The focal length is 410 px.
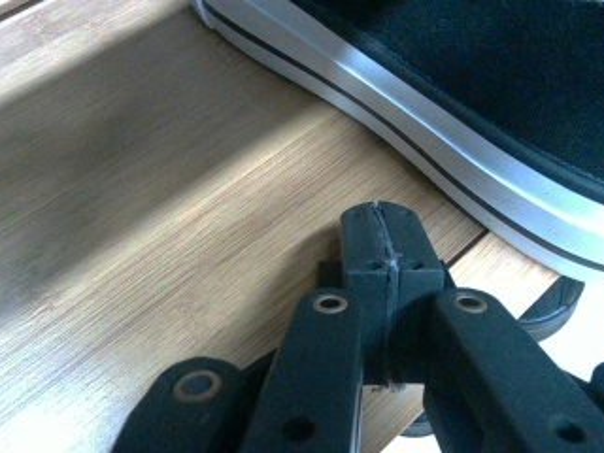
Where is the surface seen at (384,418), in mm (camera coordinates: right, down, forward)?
(18, 41, 86)

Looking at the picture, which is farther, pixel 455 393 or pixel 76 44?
pixel 76 44

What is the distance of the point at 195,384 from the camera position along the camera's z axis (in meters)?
0.062

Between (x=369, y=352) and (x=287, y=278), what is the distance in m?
0.040

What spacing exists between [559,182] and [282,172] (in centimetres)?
7.9

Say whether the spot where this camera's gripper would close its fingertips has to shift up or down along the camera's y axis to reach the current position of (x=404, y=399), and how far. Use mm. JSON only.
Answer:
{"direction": "down", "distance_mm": 31}

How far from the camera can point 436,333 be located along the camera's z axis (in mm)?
70

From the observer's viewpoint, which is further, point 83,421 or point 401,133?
point 401,133

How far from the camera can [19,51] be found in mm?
160

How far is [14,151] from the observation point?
141 millimetres

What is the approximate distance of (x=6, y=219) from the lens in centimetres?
13.1

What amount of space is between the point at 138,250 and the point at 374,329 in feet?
0.247

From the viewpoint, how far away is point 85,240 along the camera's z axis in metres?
0.125

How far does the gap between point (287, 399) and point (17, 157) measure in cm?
13.3

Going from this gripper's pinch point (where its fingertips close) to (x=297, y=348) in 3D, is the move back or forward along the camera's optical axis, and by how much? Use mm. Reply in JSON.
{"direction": "back", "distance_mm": 48}

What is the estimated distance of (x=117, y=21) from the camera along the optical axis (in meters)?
0.164

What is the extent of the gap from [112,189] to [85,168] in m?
0.013

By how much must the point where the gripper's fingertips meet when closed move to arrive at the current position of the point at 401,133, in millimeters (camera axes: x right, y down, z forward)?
(11, -36, 14)

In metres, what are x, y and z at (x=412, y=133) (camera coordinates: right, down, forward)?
(0.034, -0.028, 0.122)

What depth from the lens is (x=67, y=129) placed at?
5.63 inches

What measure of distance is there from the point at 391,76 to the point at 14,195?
0.121 m

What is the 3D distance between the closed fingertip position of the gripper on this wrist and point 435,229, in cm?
2.2

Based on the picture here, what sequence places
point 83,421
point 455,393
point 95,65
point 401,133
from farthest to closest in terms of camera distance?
point 95,65, point 401,133, point 83,421, point 455,393

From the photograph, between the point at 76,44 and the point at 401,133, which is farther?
the point at 76,44

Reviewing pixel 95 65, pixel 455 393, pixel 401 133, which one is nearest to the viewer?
pixel 455 393

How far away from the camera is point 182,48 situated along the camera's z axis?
6.14 inches

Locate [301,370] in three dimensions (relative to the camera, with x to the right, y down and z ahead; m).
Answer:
(0.000, 0.021, 0.058)
